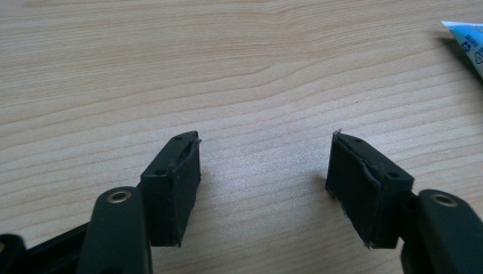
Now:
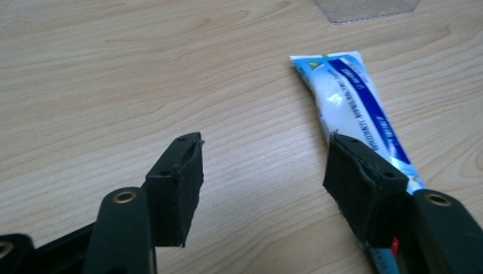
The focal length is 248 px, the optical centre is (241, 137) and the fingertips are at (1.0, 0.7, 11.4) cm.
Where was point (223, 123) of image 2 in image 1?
[352, 99]
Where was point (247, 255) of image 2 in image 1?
out of view
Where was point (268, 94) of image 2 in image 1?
[410, 68]
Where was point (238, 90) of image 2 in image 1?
[368, 59]
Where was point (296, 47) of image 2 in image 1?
[439, 14]
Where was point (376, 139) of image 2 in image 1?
out of view
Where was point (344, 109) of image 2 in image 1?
out of view
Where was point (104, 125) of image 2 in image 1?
[191, 81]
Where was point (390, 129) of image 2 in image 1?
out of view
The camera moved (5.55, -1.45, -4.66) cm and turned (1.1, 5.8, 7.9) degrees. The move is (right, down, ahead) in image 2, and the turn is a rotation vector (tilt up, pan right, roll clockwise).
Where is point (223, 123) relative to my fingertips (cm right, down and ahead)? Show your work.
Same point in image 1: (352, 99)
Lens distortion: small
Corrected for the turn = (352, 99) rotated by (-1.1, -5.8, -7.9) degrees = (317, 93)
Shift in x = 317 - 223 = 94 px
Pixels from centre = 317 - 241 = 76 px
Depth = (focal length * move right - pixels from centre * move ahead) / shift = (248 * 5.55 - 76 * (-4.66)) / 94 = (1376.4 - (-354.16)) / 94 = 1730.56 / 94 = 18.4 cm
Right of the camera = (x - centre x) * depth / focal length = (223 - 241) * 18.4 / 248 = -1.3 cm
Down from the camera = (y - centre y) * depth / focal length = (123 - 137) * 18.4 / 248 = -1.0 cm
From the fingertips = (right, down, depth) - fingertips = (-1.3, -1.0, 18.4) - (1.0, 0.7, 11.4) = (-2.3, -1.7, 7.0) cm
Between the fingers? no
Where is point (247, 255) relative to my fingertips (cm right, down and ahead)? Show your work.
Same point in image 1: out of view, so can't triangulate
Depth ≈ 13.8 cm
Right of the camera = (x - centre x) * depth / focal length = (247 - 241) * 13.8 / 248 = 0.3 cm
Down from the camera = (y - centre y) * depth / focal length = (255 - 137) * 13.8 / 248 = 6.6 cm
From the fingertips = (right, down, depth) - fingertips = (0.3, 6.6, 13.8) - (1.0, 0.7, 11.4) = (-0.7, 5.9, 2.4) cm
Between the fingers? no
